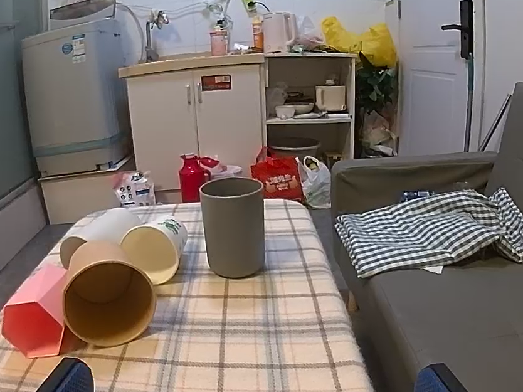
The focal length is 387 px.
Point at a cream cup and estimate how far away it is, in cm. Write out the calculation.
Pixel: (156, 248)
Opposite edges: (139, 225), (179, 265)
Apparent span = √((179 - 139)² + (265 - 225)²) = 57 px
Actual span ≈ 6.5 cm
Distance from the camera = focal length × actual span / apparent span = 387 × 6.5 / 57 = 44.1 cm
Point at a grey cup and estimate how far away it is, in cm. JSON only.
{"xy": [232, 227], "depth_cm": 41.7}
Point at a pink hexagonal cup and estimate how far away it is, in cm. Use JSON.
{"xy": [33, 310], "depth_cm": 30.8}
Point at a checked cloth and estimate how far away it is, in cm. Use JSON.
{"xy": [438, 226], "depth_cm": 89.8}
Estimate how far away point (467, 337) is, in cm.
61.0
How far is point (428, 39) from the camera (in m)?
1.537
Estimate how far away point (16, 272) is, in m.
1.518
